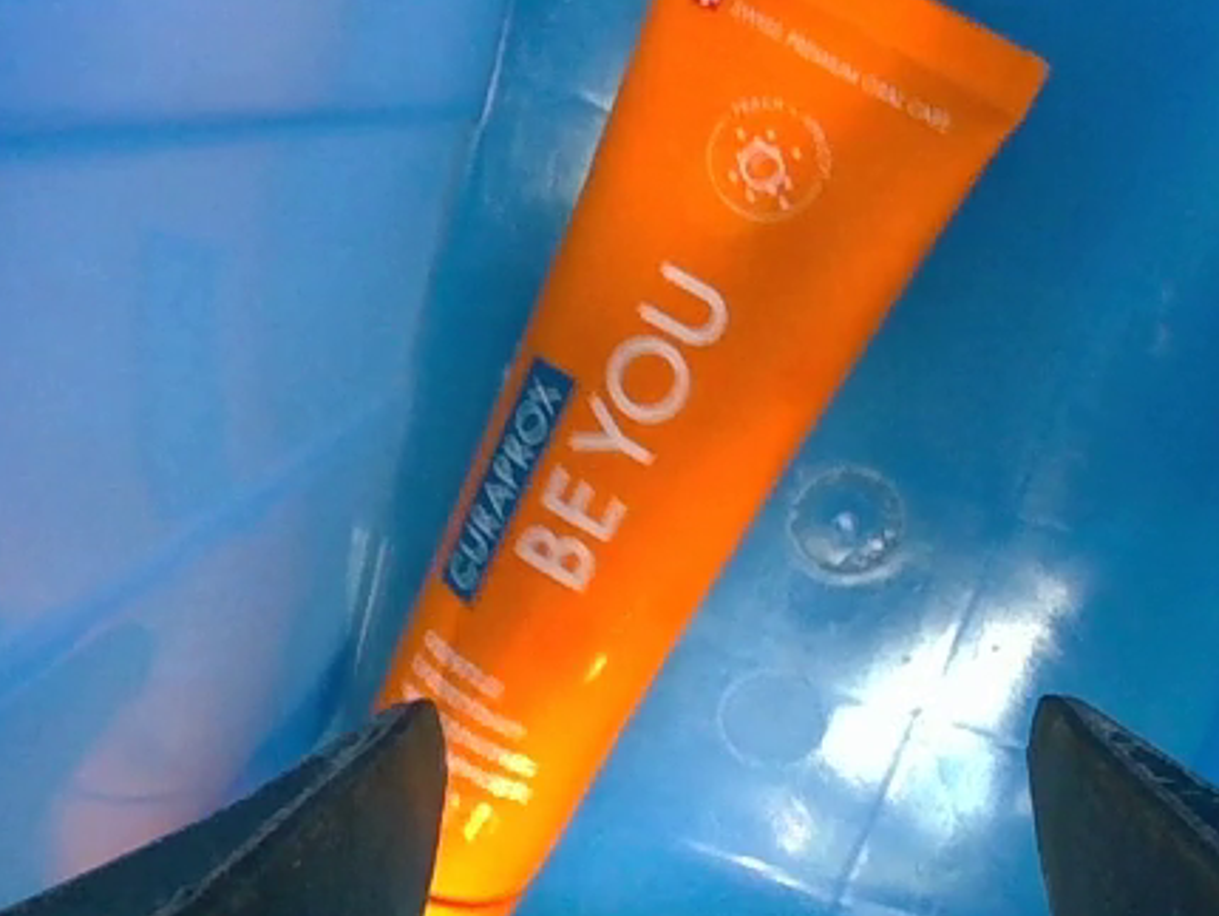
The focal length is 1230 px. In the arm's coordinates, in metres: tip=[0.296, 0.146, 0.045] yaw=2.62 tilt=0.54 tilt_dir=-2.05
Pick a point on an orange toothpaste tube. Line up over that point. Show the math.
Orange toothpaste tube: at (664, 372)
Going straight down, the gripper lands at: (741, 631)
Offset right in the image ≈ -0.008 m
Offset up in the image ≈ 0.042 m
Image right, in the arm's axes = (cos(yaw), sin(yaw)) = (cos(2.62), sin(2.62)) = (-0.867, 0.498)
Image up, in the arm's axes = (-sin(yaw), cos(yaw)) = (-0.498, -0.867)
Move = offset right × image right + offset up × image up = -0.008 × (-0.867, 0.498) + 0.042 × (-0.498, -0.867) = (-0.014, -0.040) m
Goal = tip + move = (0.296, 0.146) + (-0.014, -0.040) = (0.282, 0.106) m
Distance to move = √((-0.014)² + (-0.040)²) = 0.042 m
Lined up already (within 0.02 m)? 0.042 ≥ 0.02, so no
